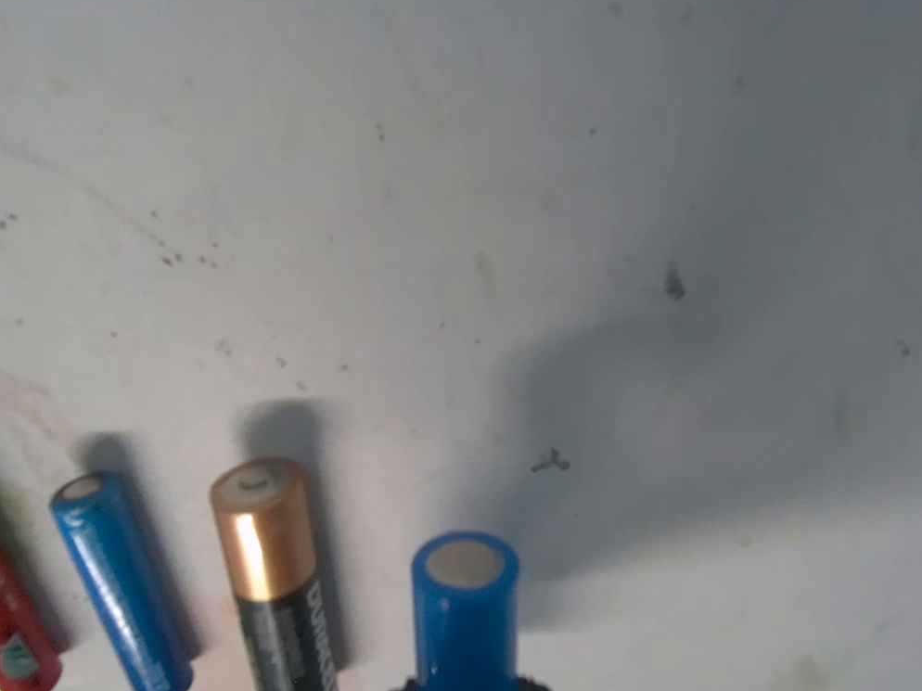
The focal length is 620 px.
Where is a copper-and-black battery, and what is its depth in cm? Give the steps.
Position in the image: (255, 495)
Endpoints: (239, 611), (322, 591)
Size in the image = sqrt((322 - 239)^2 + (611 - 591)^2) = 85 px
Real size ≈ 1.3 cm
Distance from the camera = focal length * real size / size in the image = 620 * 1.3 / 85 = 9.5 cm
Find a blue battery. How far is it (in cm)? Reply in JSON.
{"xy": [95, 518], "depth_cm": 10.0}
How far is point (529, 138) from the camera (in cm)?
8.2
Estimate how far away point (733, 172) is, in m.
0.082
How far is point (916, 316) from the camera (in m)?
0.087
